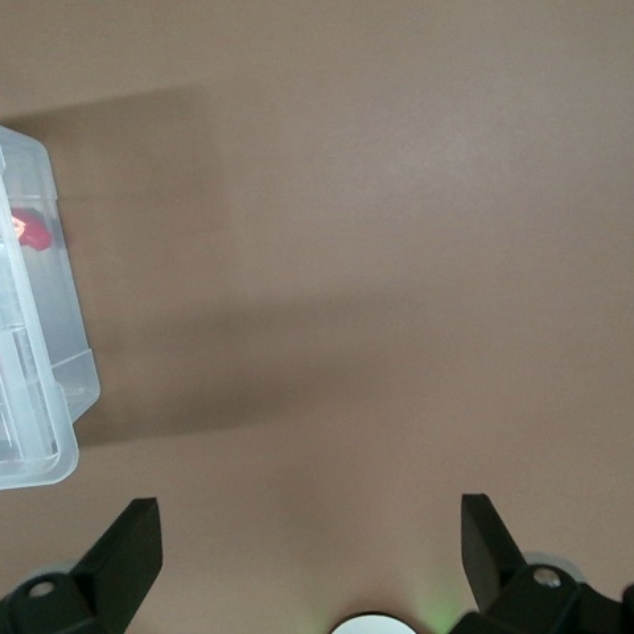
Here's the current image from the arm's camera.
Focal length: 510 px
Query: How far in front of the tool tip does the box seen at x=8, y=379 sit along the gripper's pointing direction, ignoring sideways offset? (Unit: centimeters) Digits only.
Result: 32.2
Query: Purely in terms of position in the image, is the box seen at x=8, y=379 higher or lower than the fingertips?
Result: higher
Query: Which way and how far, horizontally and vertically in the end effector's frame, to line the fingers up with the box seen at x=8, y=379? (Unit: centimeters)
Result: left: 30.9 and down: 3.5
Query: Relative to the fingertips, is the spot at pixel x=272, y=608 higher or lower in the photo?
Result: lower
